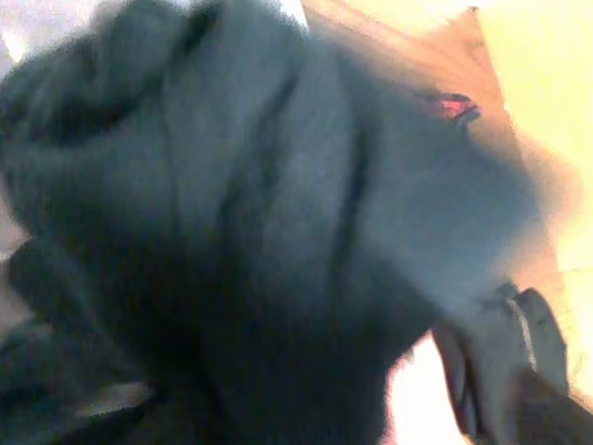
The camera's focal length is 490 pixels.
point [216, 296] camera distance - 99 millimeters.
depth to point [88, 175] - 107 millimeters.
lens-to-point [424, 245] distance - 90 millimeters.
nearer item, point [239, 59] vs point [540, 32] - Point [239, 59].
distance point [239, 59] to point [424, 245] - 53 millimeters.
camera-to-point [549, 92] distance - 674 millimeters.
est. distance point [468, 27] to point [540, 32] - 104 millimeters.
